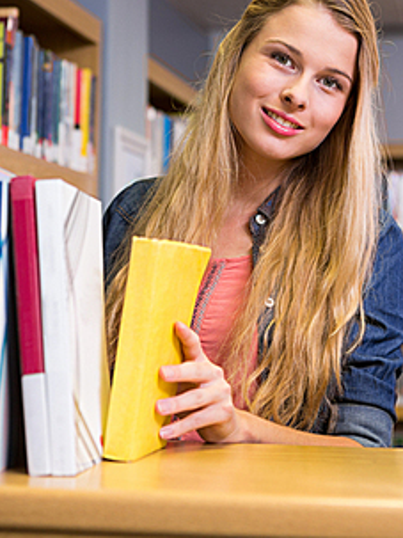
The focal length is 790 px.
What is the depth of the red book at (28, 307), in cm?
69.2
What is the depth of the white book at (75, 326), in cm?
70.1
